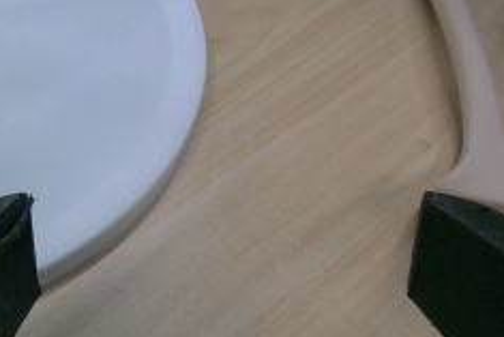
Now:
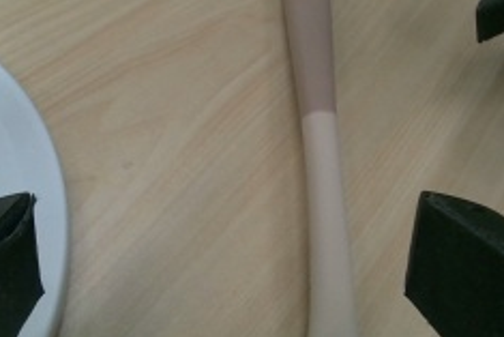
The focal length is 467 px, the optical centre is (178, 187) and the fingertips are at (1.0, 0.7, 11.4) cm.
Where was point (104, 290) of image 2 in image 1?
[229, 122]
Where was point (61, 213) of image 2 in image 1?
[201, 60]
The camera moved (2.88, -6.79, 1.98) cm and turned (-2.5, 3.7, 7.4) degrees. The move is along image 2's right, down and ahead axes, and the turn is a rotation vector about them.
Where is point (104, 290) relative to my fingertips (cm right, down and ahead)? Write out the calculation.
Same point in image 1: (229, 122)
Lens distortion: small
Corrected for the turn = (229, 122) rotated by (2.5, -3.7, -7.4) degrees = (189, 97)
Shift in y = 97 − 290 = -193 px
Pixels from centre = 97 − 187 = -90 px
Depth = (focal length × move down − pixels from centre × move ahead) / shift = (467 × (-6.79) − (-90) × 1.98) / (-193) = (-3170.93 − (-178.2)) / (-193) = -2992.73 / (-193) = 15.5 cm
Right of the camera = (x − centre x) × depth / focal length = (104 − 178) × 15.5 / 467 = -2.5 cm
Down from the camera = (y − centre y) × depth / focal length = (290 − 187) × 15.5 / 467 = 3.4 cm
From the fingertips = (right, down, depth) − fingertips = (-2.5, 3.4, 15.5) − (1.0, 0.7, 11.4) = (-3.5, 2.7, 4.1) cm
Between the fingers? no
